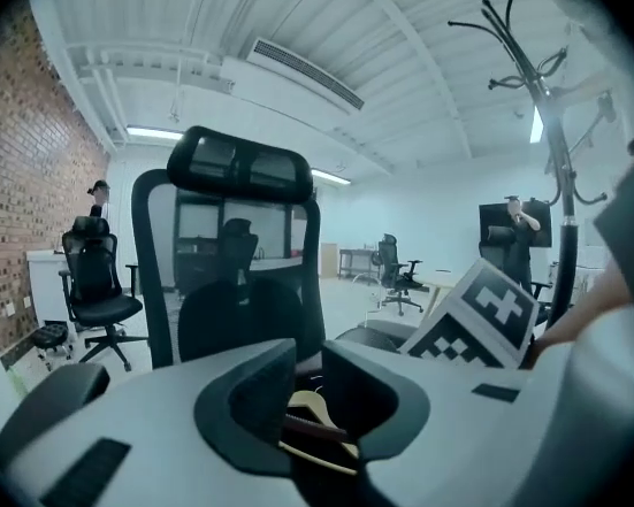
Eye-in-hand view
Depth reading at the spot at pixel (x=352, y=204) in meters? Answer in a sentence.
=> It's about 6.56 m away.
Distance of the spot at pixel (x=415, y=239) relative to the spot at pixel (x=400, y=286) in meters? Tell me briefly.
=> 2.10 m or so.
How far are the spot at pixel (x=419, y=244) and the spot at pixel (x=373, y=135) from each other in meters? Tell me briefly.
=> Estimated: 3.30 m.
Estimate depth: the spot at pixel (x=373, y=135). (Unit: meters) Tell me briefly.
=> Roughly 3.80 m from the viewpoint.
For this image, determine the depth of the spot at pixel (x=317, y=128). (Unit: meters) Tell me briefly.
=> Depth: 3.26 m.
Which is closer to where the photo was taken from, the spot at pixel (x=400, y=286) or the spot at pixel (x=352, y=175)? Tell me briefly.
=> The spot at pixel (x=400, y=286), I think.
